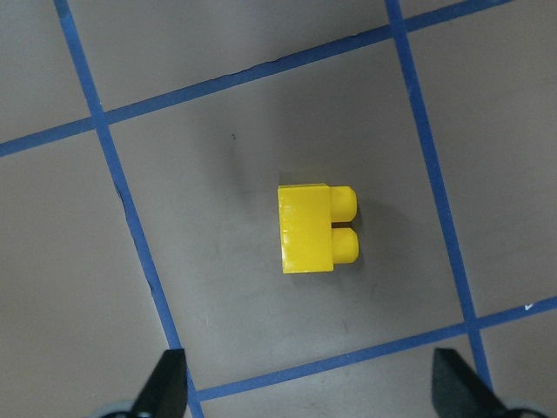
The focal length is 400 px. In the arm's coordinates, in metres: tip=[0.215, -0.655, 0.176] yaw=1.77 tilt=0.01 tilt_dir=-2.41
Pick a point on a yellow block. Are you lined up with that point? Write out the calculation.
Yellow block: pixel (314, 246)
Where the gripper would land: (300, 269)
Gap right in the image ≈ 0.010 m
Gap up in the image ≈ 0.018 m
Image right, in the arm's axes = (cos(yaw), sin(yaw)) = (cos(1.77), sin(1.77)) = (-0.198, 0.980)
Image up, in the arm's axes = (-sin(yaw), cos(yaw)) = (-0.980, -0.198)
Move = gap right × image right + gap up × image up = 0.010 × (-0.198, 0.980) + 0.018 × (-0.980, -0.198) = (-0.020, 0.006) m
New position = tip + move = (0.215, -0.655) + (-0.020, 0.006) = (0.195, -0.649) m
Length of the move = √((-0.020)² + 0.006²) = 0.021 m
Lined up (within 0.02 m)? 0.021 ≥ 0.02, so no
